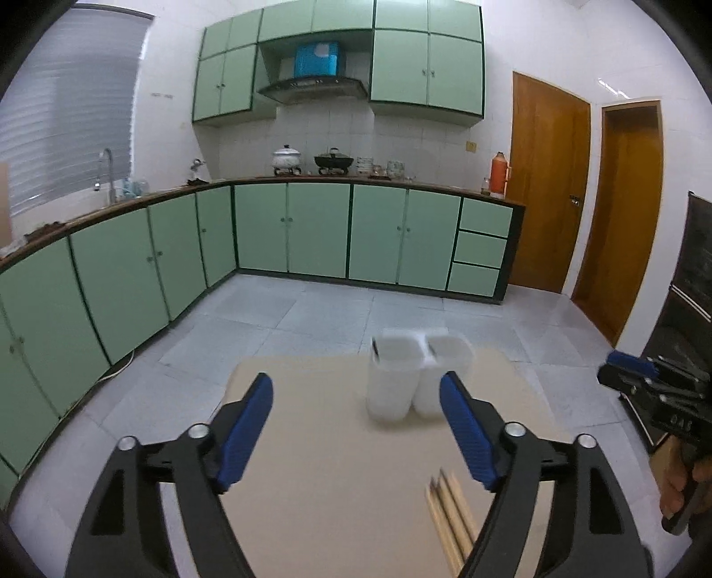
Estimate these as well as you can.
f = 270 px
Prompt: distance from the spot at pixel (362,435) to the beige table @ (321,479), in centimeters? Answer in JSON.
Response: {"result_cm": 9.6}

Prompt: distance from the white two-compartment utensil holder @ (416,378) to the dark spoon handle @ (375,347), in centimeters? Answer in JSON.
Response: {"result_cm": 7.2}

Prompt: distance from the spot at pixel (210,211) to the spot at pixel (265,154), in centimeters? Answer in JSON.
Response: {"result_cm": 92.3}

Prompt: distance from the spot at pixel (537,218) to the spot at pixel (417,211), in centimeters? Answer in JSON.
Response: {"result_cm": 128.4}

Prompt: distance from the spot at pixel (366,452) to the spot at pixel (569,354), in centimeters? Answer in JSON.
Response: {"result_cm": 170.8}

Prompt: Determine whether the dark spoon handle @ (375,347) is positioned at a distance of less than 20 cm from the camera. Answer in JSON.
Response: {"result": false}

